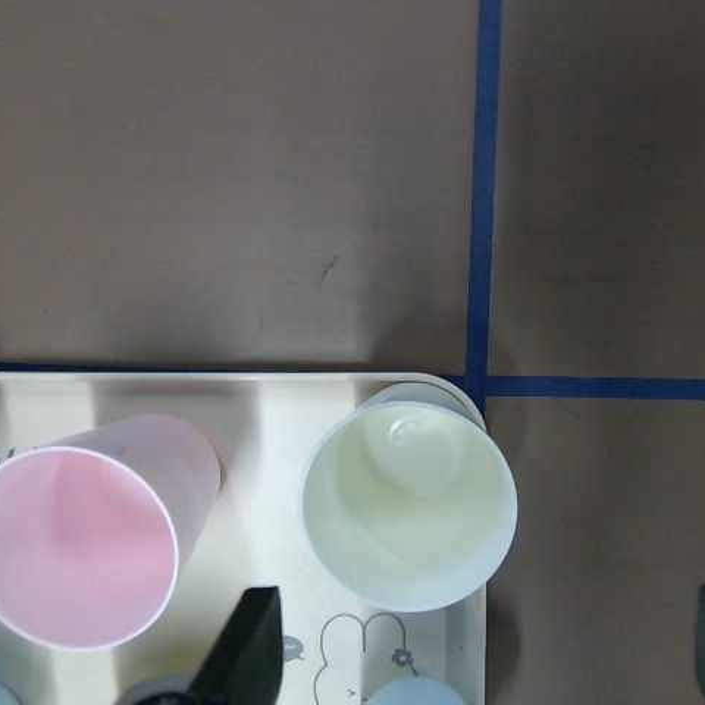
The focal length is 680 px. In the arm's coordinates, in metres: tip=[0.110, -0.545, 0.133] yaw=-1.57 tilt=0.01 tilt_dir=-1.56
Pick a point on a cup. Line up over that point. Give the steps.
Cup: pixel (88, 522)
Going straight down, the gripper lands at: (467, 440)
Gap right in the image: about -0.168 m
Gap up in the image: about -0.028 m
Image right, in the arm's axes = (cos(yaw), sin(yaw)) = (cos(-1.57), sin(-1.57)) = (0.001, -1.000)
Image up, in the arm's axes = (-sin(yaw), cos(yaw)) = (1.000, 0.001)
Move = gap right * image right + gap up * image up = -0.168 * (0.001, -1.000) + (-0.028) * (1.000, 0.001) = (-0.028, 0.168) m
Goal = tip + move = (0.110, -0.545) + (-0.028, 0.168) = (0.082, -0.377) m
Length of the move = sqrt((-0.028)^2 + 0.168^2) = 0.170 m
Lined up before the move (within 0.02 m)? 0.170 >= 0.02, so no
